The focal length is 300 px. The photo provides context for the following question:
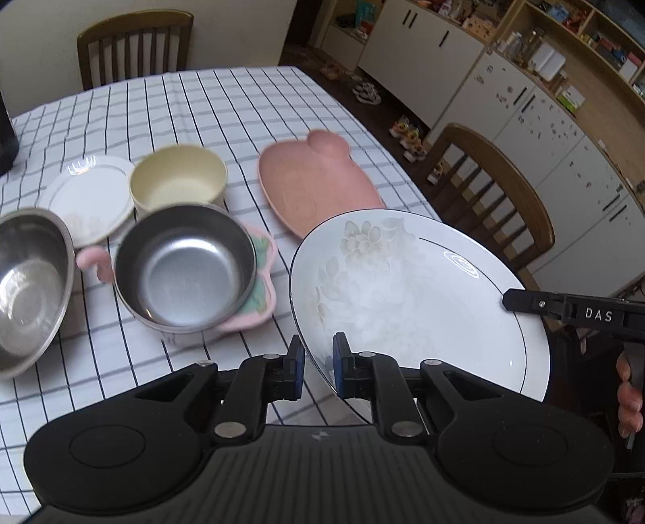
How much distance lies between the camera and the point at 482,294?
22.3cm

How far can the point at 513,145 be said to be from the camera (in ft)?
4.830

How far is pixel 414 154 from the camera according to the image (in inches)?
76.49

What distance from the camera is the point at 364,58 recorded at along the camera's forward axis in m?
2.177

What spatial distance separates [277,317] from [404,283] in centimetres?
14.5

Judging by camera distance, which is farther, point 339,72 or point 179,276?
point 339,72

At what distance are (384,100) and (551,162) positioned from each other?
5.016ft

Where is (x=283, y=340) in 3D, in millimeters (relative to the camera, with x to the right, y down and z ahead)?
(-37, 72, 297)

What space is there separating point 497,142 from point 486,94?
32.9cm

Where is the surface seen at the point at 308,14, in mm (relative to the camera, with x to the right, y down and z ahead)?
(-114, -2585, 2248)

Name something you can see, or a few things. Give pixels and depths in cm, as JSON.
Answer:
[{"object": "table", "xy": [226, 100], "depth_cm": 47.9}, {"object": "pink bear-shaped plate", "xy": [315, 189], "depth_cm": 42.0}, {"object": "small white plate", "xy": [91, 198], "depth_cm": 30.1}, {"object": "cream bowl", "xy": [177, 181], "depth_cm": 35.0}, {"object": "large white plate", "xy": [419, 298], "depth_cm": 21.7}]

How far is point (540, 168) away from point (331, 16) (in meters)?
2.419

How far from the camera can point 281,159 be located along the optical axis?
0.409 m

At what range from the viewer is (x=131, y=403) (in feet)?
0.198

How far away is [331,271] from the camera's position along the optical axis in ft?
0.651

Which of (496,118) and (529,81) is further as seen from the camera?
(496,118)

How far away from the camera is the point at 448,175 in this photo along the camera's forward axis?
844mm

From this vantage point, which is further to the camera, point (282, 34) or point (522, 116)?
point (522, 116)
